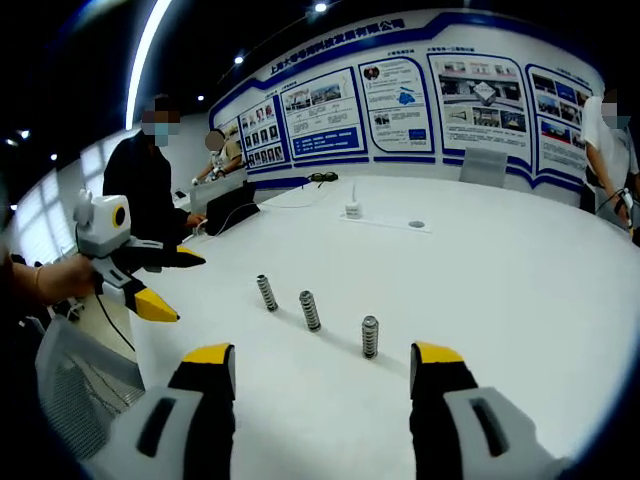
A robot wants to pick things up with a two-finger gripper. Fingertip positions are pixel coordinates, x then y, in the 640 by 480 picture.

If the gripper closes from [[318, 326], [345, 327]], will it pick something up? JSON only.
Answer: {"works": false, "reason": "misses"}

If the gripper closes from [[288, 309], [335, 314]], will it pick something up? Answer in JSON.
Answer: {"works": true}

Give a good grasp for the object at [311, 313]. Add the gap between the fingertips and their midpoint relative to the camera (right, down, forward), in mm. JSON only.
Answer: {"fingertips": [[299, 314], [322, 312]], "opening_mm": 28, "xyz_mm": [-15, 78, 240]}

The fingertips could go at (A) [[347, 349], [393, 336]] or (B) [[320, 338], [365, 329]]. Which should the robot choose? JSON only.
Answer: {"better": "A", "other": "finger_hits_object"}

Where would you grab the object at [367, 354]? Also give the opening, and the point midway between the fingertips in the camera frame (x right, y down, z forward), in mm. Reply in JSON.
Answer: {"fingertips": [[351, 340], [388, 339]], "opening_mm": 37, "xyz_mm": [46, 93, 192]}

